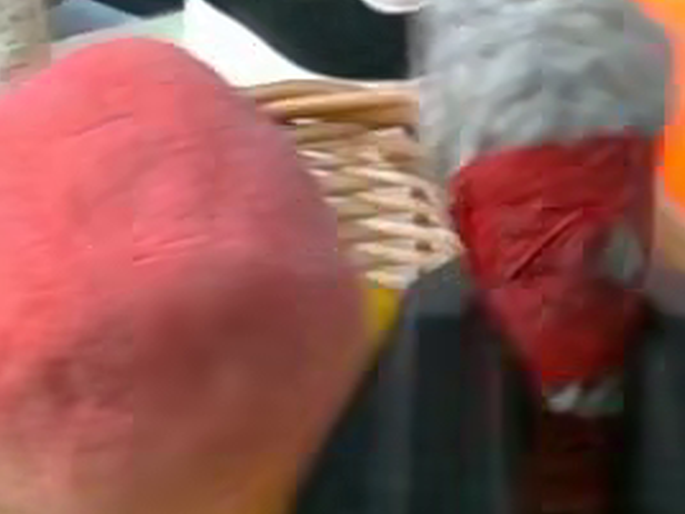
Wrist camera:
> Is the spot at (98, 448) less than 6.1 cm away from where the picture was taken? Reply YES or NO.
NO
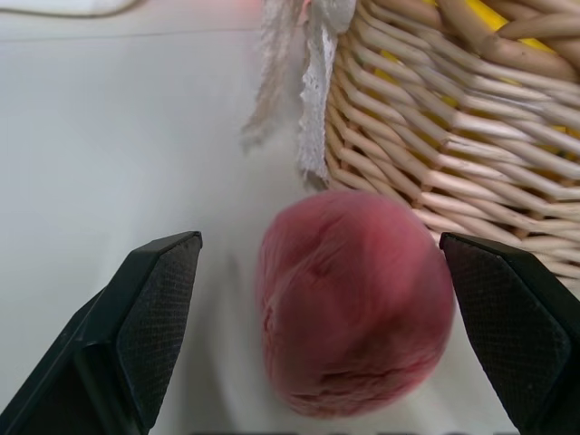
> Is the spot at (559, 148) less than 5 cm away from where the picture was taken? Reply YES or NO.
NO
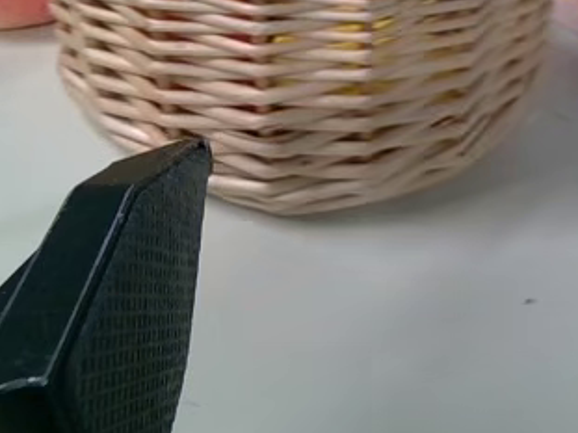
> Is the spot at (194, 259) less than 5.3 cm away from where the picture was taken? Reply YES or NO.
NO
